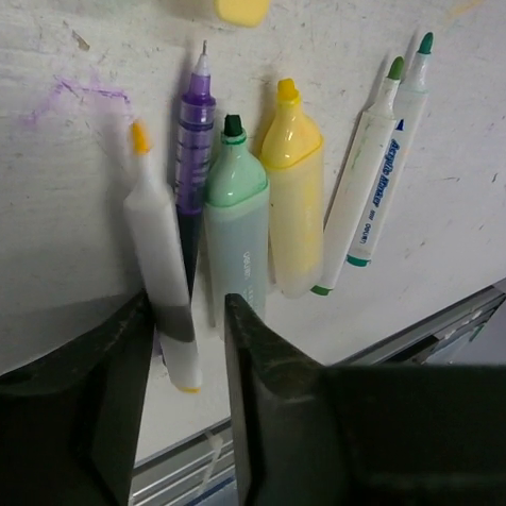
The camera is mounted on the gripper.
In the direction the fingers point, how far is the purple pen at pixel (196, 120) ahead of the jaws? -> about 1.4 centimeters
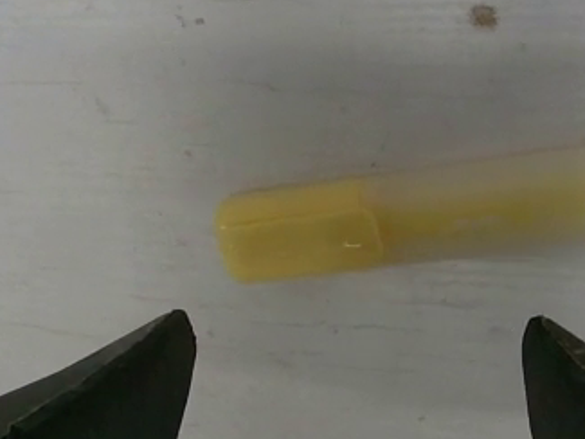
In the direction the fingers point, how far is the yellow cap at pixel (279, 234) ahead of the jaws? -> about 3.8 centimeters
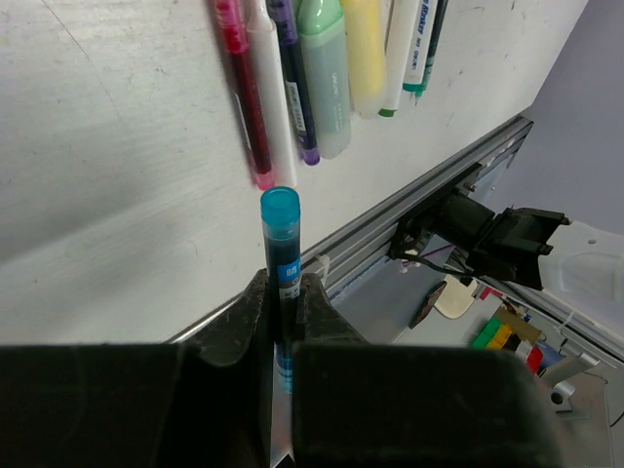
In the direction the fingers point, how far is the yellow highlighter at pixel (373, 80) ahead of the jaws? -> about 11.6 centimeters
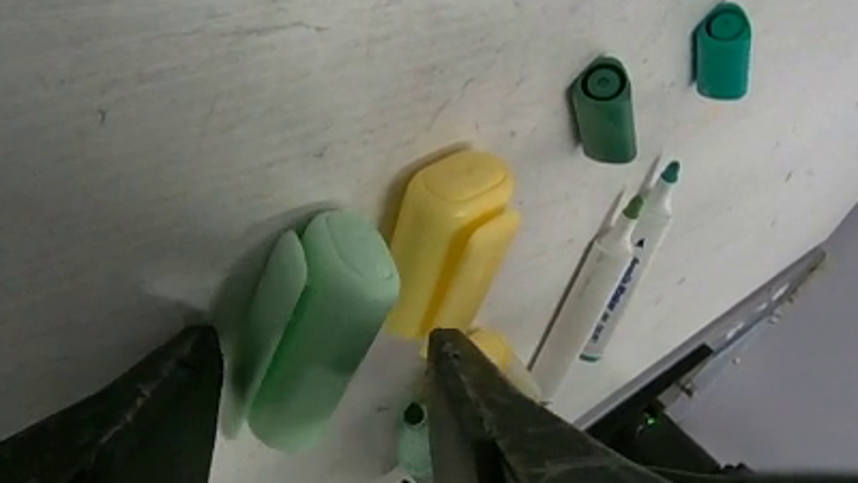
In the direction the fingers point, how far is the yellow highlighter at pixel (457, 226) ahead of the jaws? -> about 2.1 centimeters
